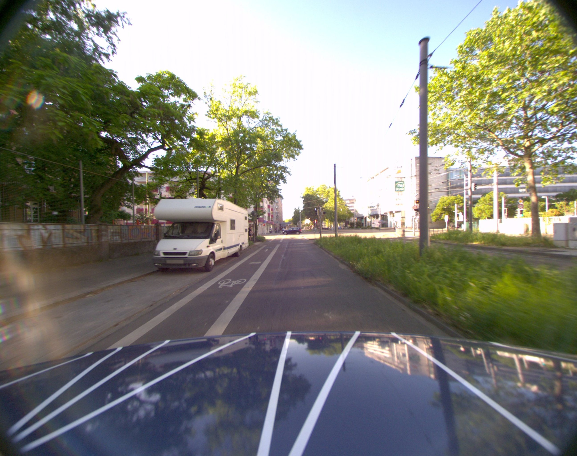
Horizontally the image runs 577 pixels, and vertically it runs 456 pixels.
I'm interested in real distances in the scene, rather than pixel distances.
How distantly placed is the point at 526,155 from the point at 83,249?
2407 cm

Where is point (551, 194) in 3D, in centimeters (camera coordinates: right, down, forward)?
(9119, -1255, 7049)

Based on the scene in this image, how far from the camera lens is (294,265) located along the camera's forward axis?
352 inches

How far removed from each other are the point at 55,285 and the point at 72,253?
2739 mm

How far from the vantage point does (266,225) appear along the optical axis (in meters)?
66.5

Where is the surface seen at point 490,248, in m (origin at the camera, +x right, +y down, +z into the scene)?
(11.60, 1.05, 11.70)

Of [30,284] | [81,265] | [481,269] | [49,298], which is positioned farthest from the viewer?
[81,265]

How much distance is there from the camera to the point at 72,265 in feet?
26.5

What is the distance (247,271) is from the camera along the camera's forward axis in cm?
807

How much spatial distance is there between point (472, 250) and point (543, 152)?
8816mm

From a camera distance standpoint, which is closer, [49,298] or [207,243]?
[49,298]

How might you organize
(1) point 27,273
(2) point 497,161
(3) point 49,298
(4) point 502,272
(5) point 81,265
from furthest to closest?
(2) point 497,161, (5) point 81,265, (1) point 27,273, (3) point 49,298, (4) point 502,272

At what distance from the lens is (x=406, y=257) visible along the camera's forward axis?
5397mm

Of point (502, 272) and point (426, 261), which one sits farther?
point (426, 261)

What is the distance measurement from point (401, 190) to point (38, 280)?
86.8m

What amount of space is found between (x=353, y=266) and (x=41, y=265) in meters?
10.8

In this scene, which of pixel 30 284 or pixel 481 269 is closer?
pixel 481 269

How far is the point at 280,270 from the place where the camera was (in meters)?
7.93

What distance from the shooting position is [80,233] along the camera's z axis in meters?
8.45

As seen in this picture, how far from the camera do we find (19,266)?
256 inches

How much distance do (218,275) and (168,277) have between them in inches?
68.9

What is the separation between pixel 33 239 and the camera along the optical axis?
6952 mm

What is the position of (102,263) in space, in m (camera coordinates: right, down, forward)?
(-8.52, 1.53, 9.20)
